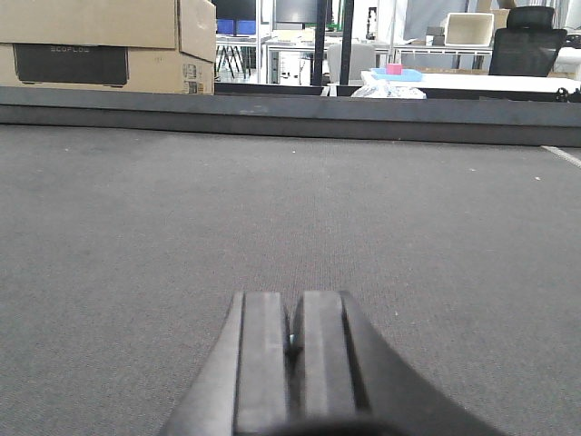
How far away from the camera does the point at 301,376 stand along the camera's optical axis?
79 mm

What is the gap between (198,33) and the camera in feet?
3.364

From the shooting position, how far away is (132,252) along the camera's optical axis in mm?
471

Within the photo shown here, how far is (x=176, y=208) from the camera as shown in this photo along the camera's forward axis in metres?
0.580

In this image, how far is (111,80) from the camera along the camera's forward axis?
0.949 meters

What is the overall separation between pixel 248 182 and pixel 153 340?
14.13 inches

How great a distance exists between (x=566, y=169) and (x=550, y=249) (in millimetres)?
325

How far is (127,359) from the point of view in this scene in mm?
324

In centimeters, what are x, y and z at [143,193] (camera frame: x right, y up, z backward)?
(-20.4, 1.3, -62.6)

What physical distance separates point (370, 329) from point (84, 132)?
38.12 inches

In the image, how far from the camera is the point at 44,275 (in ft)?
1.404

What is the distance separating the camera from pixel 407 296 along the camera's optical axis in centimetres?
39.8

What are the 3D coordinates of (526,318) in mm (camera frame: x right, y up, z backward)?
(193, -94, -371)

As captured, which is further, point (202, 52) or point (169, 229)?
point (202, 52)

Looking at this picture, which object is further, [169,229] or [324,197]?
[324,197]

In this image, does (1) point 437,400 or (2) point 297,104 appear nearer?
(1) point 437,400

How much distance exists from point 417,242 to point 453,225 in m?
0.069

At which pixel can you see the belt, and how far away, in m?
[290,209], 0.579 m
